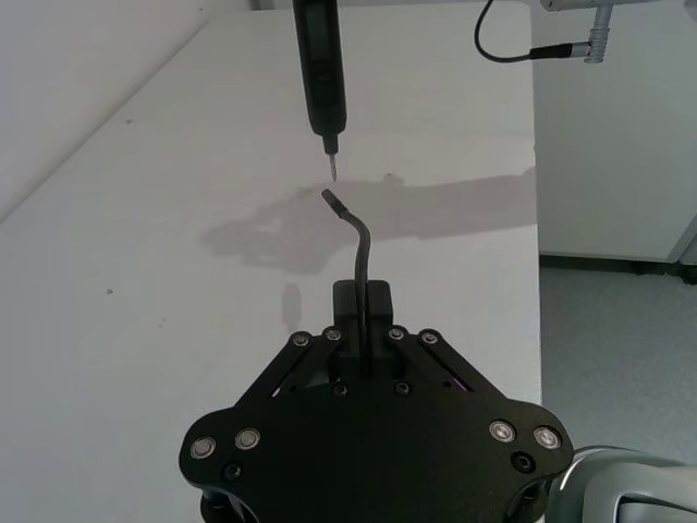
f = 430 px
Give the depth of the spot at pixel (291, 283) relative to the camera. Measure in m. 0.400
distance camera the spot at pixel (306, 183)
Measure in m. 0.489
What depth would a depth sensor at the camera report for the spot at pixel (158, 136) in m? 0.579
